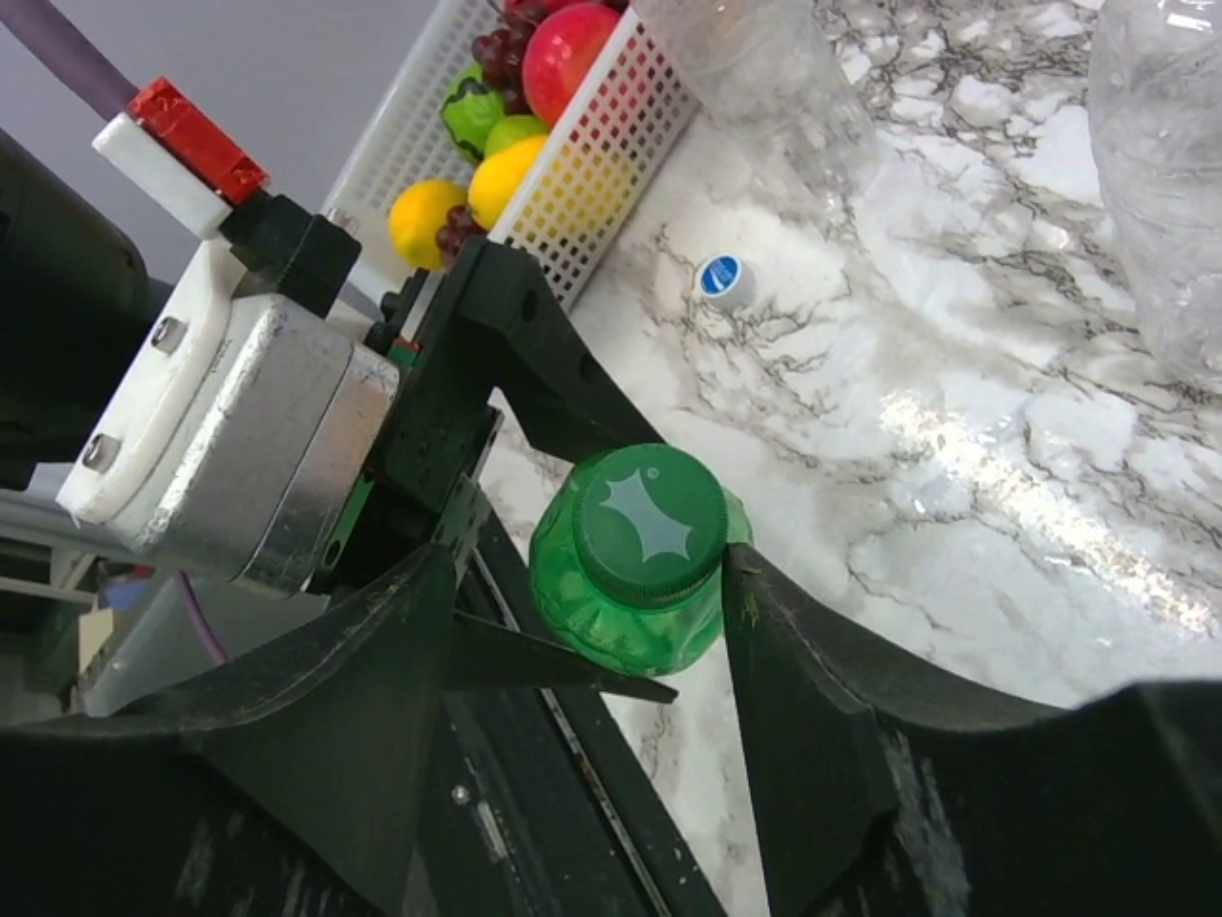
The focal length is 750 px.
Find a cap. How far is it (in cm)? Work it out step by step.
Position in the image: (722, 277)
Endpoints: (697, 282), (755, 282)
Size in pixels = 755 - 697 = 58 px
Physical size ≈ 3.3 cm
Depth = focal length × physical size / size in pixels = 750 × 3.3 / 58 = 42.7 cm
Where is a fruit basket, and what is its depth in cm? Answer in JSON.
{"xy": [631, 109], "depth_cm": 46.5}
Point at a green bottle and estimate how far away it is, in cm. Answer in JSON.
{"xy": [638, 526], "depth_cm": 14.0}
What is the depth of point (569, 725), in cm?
42.3
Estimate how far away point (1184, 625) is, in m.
0.264
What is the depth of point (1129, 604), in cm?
27.6
